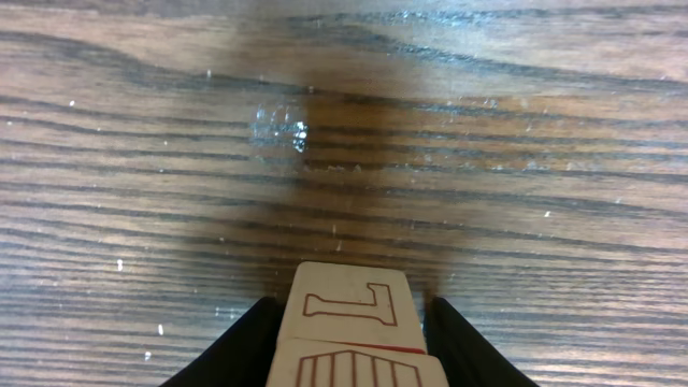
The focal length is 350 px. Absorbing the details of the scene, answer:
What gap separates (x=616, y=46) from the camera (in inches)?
3.08

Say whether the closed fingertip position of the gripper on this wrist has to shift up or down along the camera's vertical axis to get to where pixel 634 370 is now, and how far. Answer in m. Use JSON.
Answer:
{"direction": "down", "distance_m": 0.019}

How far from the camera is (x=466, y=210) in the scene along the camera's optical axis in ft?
0.295

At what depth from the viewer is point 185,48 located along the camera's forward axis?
80 millimetres

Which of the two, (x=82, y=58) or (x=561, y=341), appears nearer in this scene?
(x=82, y=58)

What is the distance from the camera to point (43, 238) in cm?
9.4

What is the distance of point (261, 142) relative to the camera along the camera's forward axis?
86 mm

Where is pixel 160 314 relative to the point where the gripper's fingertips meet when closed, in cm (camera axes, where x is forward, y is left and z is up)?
(0.5, 5.3, -0.1)

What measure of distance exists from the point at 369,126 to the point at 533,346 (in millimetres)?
81

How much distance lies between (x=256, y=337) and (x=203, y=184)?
1.58 inches

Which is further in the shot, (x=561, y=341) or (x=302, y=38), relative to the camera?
(x=561, y=341)

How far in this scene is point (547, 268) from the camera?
0.310ft

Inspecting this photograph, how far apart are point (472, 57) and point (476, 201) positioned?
35 millimetres

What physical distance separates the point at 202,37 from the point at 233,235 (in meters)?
0.049

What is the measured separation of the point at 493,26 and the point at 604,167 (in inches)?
1.77

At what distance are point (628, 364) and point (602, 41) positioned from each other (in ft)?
0.305

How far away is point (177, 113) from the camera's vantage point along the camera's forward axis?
84mm

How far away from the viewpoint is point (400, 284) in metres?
0.088

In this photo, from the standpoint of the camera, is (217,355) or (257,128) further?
(257,128)

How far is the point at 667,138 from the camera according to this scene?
0.084 m

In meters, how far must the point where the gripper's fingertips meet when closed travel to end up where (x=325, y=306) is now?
0.020

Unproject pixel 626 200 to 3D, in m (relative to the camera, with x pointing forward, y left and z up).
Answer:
(0.089, -0.072, -0.002)

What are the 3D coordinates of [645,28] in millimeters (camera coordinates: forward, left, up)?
(77, -67, 37)

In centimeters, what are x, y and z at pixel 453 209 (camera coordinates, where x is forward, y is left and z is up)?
(9.0, -2.8, -0.4)

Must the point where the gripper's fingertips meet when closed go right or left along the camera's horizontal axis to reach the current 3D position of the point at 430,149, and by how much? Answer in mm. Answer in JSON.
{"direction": "right", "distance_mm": 22}
